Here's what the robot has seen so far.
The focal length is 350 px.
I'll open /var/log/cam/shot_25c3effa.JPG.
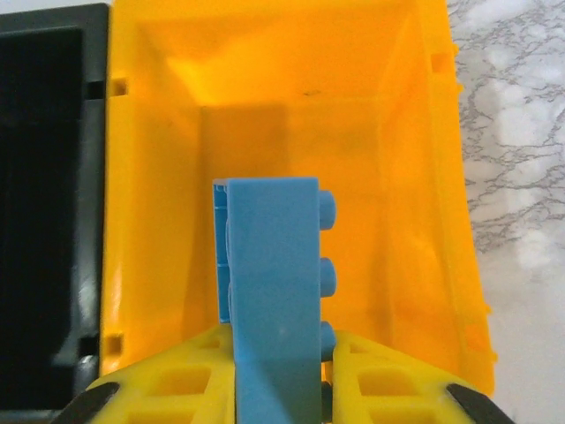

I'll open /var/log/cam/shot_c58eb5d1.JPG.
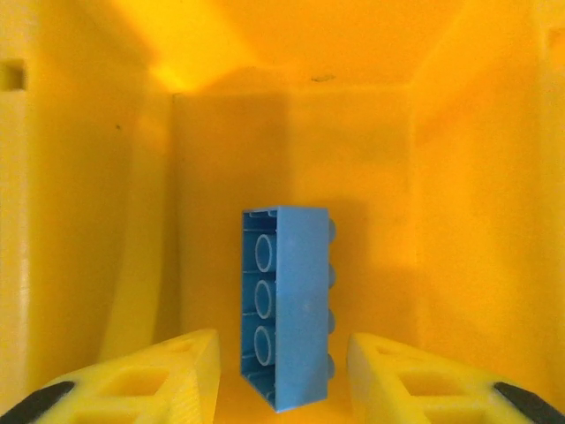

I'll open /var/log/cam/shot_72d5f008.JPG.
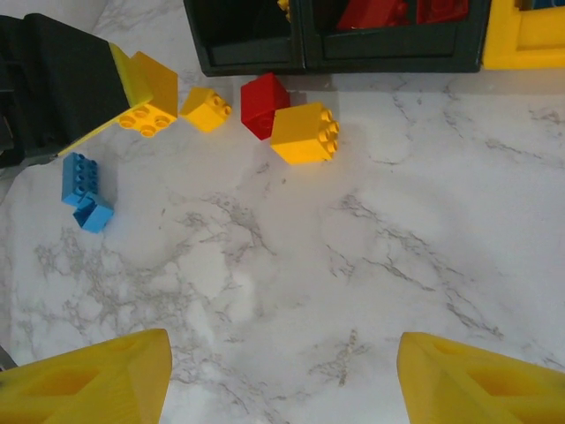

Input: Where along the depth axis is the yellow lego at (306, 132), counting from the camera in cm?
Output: 24.7
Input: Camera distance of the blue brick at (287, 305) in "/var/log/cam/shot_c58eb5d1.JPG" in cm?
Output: 10.8
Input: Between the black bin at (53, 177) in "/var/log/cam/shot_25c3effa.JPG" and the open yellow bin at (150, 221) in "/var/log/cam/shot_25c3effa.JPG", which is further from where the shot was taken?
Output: black bin
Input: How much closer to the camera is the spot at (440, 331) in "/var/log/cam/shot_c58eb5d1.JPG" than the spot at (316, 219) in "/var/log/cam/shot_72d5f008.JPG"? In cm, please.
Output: 13.4
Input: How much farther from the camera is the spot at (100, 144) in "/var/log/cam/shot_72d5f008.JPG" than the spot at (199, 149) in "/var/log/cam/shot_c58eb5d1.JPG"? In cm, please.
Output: 30.2
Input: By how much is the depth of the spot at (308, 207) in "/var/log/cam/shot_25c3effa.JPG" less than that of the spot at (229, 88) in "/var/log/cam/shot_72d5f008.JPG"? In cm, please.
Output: 28.6
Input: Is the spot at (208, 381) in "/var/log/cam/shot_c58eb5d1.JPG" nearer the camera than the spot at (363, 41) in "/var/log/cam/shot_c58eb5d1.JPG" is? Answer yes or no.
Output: yes
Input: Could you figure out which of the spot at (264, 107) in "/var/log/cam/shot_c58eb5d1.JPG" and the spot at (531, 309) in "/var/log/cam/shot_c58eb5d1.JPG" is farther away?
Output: spot at (264, 107) in "/var/log/cam/shot_c58eb5d1.JPG"
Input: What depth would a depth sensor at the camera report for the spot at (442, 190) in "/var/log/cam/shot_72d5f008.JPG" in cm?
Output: 21.9
